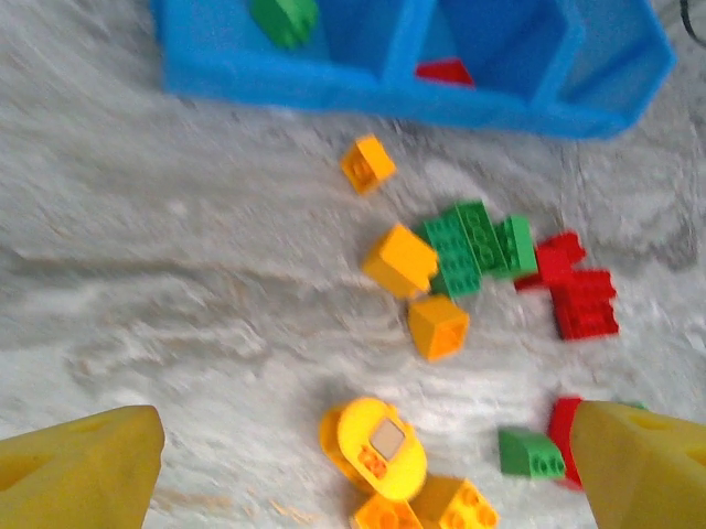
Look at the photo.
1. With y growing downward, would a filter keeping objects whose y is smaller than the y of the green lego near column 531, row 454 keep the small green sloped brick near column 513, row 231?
yes
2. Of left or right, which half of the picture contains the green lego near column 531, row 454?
right
